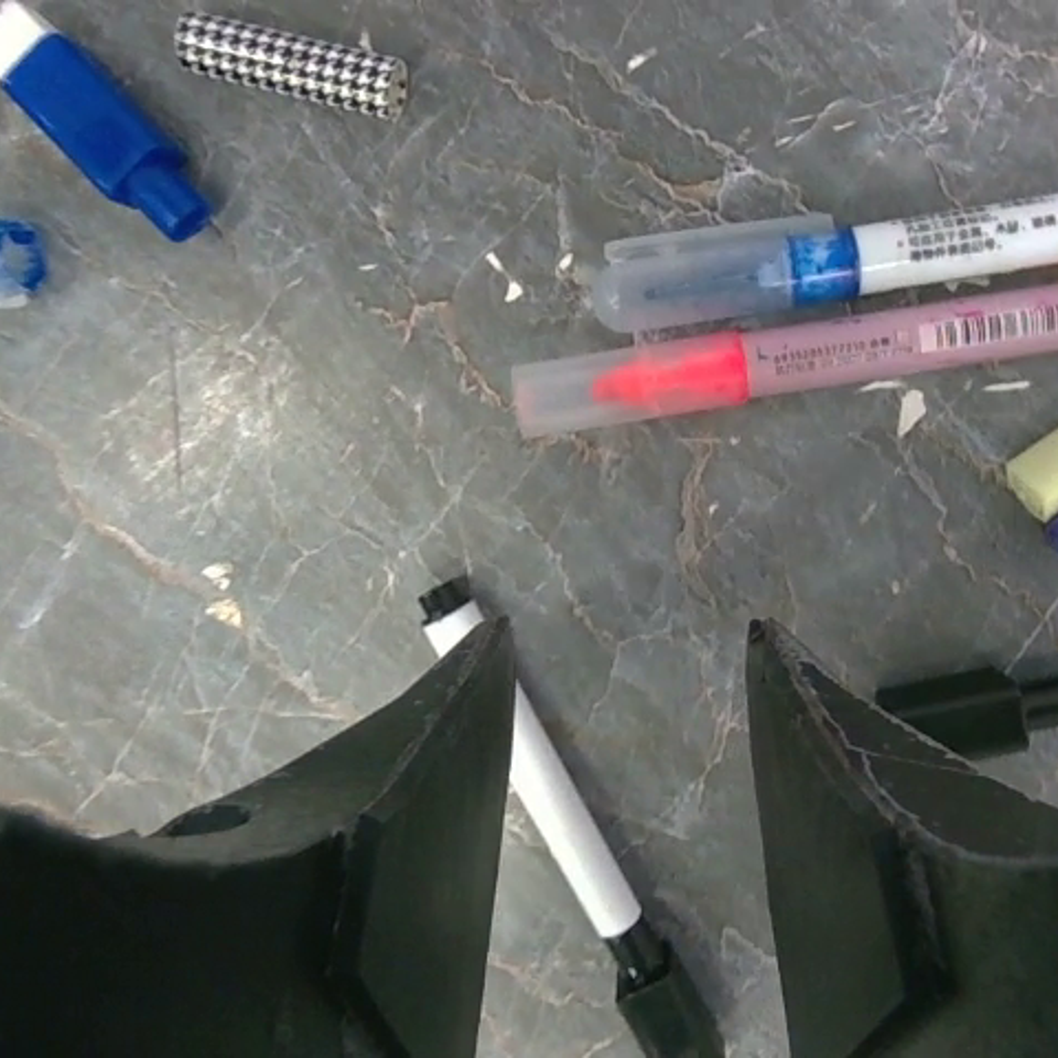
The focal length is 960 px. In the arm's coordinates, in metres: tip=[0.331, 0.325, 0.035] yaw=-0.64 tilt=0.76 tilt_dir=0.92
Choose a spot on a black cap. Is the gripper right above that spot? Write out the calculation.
Black cap: at (973, 710)
Going straight down, the gripper lands at: (630, 607)
Offset right in the image: about 0.060 m
Offset up in the image: about -0.017 m
Image right, in the arm's axes = (cos(yaw), sin(yaw)) = (cos(-0.64), sin(-0.64)) = (0.802, -0.597)
Image up, in the arm's axes = (-sin(yaw), cos(yaw)) = (0.597, 0.802)
Move = offset right * image right + offset up * image up = 0.060 * (0.802, -0.597) + (-0.017) * (0.597, 0.802) = (0.038, -0.049) m
Goal = tip + move = (0.331, 0.325) + (0.038, -0.049) = (0.369, 0.276) m
Length of the move = sqrt(0.038^2 + (-0.049)^2) = 0.062 m
Lined up (within 0.02 m)? 0.062 >= 0.02, so no
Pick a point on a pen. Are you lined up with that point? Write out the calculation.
Pen: at (739, 270)
Going straight down, the gripper lands at: (630, 607)
Offset right in the image: about 0.019 m
Offset up in the image: about 0.059 m
Image right, in the arm's axes = (cos(yaw), sin(yaw)) = (cos(-0.64), sin(-0.64)) = (0.802, -0.597)
Image up, in the arm's axes = (-sin(yaw), cos(yaw)) = (0.597, 0.802)
Move = offset right * image right + offset up * image up = 0.019 * (0.802, -0.597) + 0.059 * (0.597, 0.802) = (0.050, 0.036) m
Goal = tip + move = (0.331, 0.325) + (0.050, 0.036) = (0.381, 0.361) m
Length of the move = sqrt(0.050^2 + 0.036^2) = 0.062 m
Lined up (within 0.02 m)? 0.062 >= 0.02, so no
